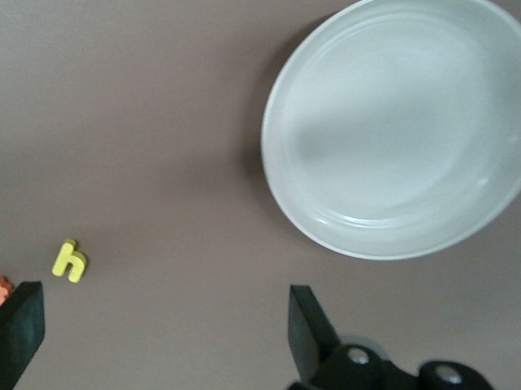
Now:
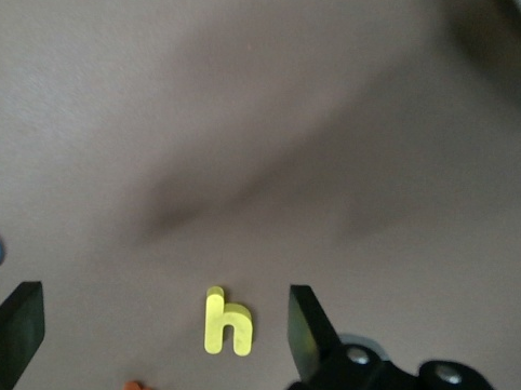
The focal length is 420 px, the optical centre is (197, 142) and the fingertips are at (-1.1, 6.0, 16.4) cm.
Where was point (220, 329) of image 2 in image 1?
[65, 264]
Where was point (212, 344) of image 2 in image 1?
[57, 270]
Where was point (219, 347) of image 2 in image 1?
[61, 273]
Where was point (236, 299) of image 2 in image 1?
[80, 249]
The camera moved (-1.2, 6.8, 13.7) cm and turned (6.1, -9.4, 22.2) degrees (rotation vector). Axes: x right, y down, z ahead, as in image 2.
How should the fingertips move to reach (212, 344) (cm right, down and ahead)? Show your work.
Same point in image 1: (57, 270)
Lens distortion: small
Corrected for the turn = (57, 270) rotated by (-6.1, 9.4, -22.2) degrees = (191, 347)
Parallax in x = 191 - 212 = -21 px
Pixels from centre = 191 - 197 = -6 px
Depth = (focal length * move right - pixels from centre * move ahead) / parallax = (420 * (-1.2) - (-6) * 13.7) / (-21) = (-504 - (-82.2)) / (-21) = -421.8 / (-21) = 20.1 cm
Right of the camera = (x - centre x) * depth / focal length = (212 - 197) * 20.1 / 420 = 0.7 cm
Down from the camera = (y - centre y) * depth / focal length = (344 - 142) * 20.1 / 420 = 9.7 cm
From the fingertips = (right, down, depth) - fingertips = (0.7, 9.7, 20.1) - (-1.1, 6.0, 16.4) = (1.8, 3.7, 3.7) cm
Between the fingers? no
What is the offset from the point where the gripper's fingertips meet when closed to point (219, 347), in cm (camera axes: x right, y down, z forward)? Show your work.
Same point in image 1: (61, 273)
Lens distortion: small
Corrected for the turn = (61, 273) rotated by (-6.1, 9.4, -22.2) degrees = (196, 348)
Parallax in x = 196 - 219 = -23 px
Pixels from centre = 196 - 197 = -1 px
Depth = (focal length * move right - pixels from centre * move ahead) / parallax = (420 * (-1.2) - (-1) * 13.7) / (-23) = (-504 - (-13.7)) / (-23) = -490.3 / (-23) = 21.3 cm
Right of the camera = (x - centre x) * depth / focal length = (219 - 197) * 21.3 / 420 = 1.1 cm
Down from the camera = (y - centre y) * depth / focal length = (347 - 142) * 21.3 / 420 = 10.4 cm
From the fingertips = (right, down, depth) - fingertips = (1.1, 10.4, 21.3) - (-1.1, 6.0, 16.4) = (2.2, 4.4, 4.9) cm
Between the fingers? no
